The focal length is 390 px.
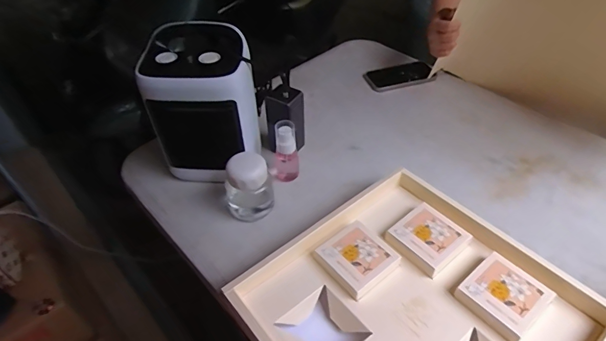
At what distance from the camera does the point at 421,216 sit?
1.924ft

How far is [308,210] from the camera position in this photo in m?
0.683

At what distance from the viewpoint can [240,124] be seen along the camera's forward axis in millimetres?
633

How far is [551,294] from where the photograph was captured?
1.615ft

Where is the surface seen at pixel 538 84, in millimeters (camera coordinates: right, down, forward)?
(608, -221, 1016)

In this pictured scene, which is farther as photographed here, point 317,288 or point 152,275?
point 152,275

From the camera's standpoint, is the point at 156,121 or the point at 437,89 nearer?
the point at 156,121

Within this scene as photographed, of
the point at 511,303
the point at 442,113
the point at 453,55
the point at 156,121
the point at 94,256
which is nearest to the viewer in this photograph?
the point at 511,303

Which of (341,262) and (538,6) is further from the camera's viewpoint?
(538,6)

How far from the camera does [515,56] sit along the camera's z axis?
3.185 feet

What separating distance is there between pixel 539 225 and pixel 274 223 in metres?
0.434

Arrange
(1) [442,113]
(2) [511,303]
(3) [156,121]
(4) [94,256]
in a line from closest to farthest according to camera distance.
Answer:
(2) [511,303]
(3) [156,121]
(1) [442,113]
(4) [94,256]

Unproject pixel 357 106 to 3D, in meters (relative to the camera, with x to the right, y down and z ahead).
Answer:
(0.121, -0.141, 0.867)

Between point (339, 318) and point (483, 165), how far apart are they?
425 mm

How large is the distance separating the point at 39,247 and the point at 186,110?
0.761m

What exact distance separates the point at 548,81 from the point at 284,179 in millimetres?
755

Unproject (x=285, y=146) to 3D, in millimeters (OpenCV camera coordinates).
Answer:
(-30, -40, 666)

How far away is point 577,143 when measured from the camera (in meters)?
0.780

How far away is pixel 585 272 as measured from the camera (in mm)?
574

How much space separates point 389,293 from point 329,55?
68.9cm

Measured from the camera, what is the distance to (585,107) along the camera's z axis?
1.021 meters

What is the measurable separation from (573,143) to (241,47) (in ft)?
2.186

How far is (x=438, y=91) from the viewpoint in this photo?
3.009ft
